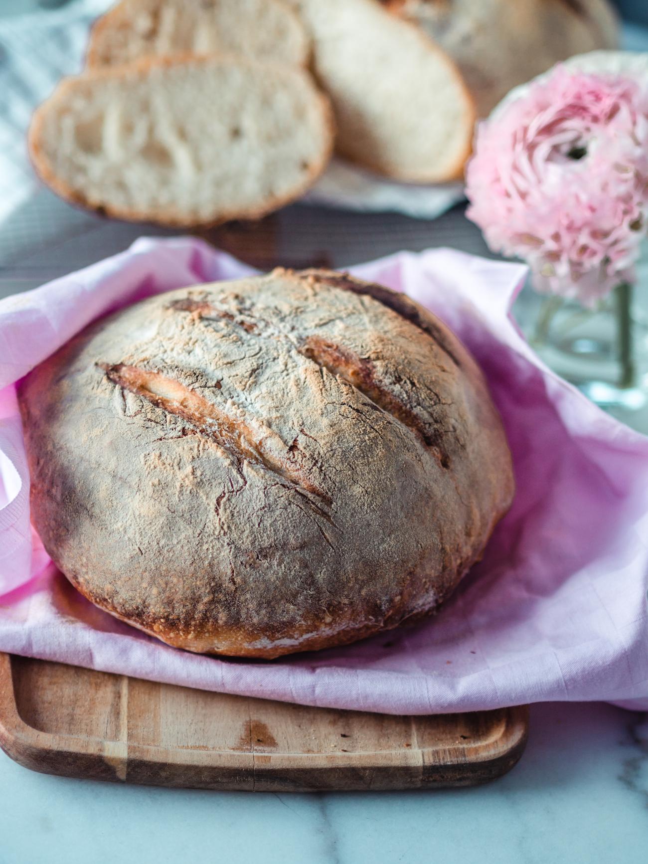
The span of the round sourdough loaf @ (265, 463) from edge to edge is 21 cm.
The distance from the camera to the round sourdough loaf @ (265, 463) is 58 cm.
